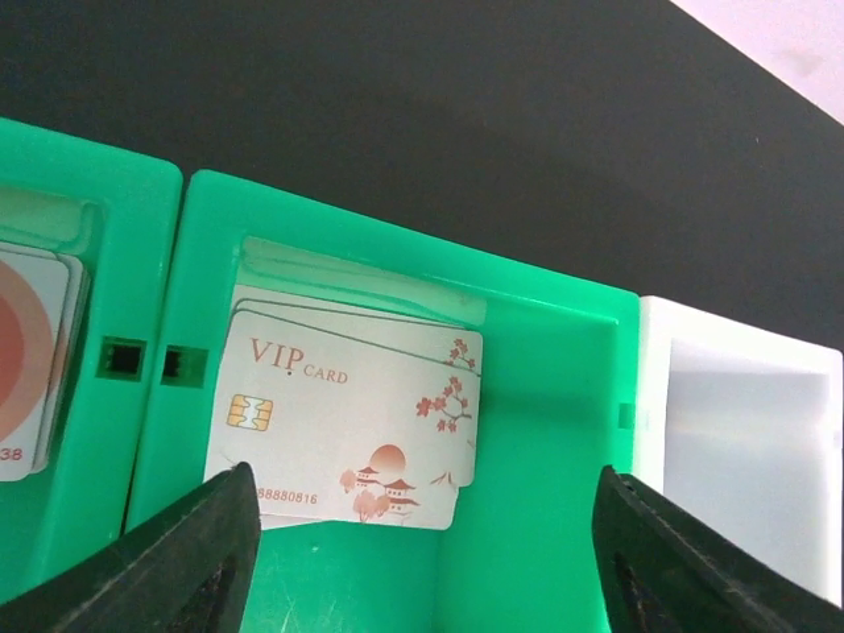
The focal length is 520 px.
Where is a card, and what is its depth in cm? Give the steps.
Pixel: (326, 412)
Opposite edges: (321, 519), (360, 341)
Size in pixels = √((360 − 321)² + (519 − 341)²) = 182 px
Actual size ≈ 5.4 cm
Distance = focal length × actual size ÷ size in pixels = 520 × 5.4 ÷ 182 = 15.4 cm
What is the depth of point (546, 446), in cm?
15.4
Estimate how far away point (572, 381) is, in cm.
14.9
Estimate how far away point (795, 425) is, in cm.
20.4
